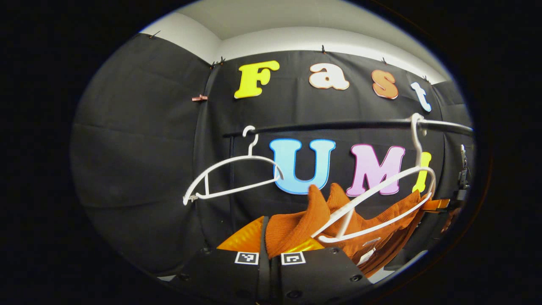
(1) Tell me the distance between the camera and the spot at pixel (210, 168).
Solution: ~27.3 centimeters.
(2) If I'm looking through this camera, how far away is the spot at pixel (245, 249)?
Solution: ~7.3 centimeters.
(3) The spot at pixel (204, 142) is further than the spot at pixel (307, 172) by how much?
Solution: ~15.0 centimeters.
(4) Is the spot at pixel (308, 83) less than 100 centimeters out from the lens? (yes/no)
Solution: Yes.
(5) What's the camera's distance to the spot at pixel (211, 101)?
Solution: ~82.2 centimeters.
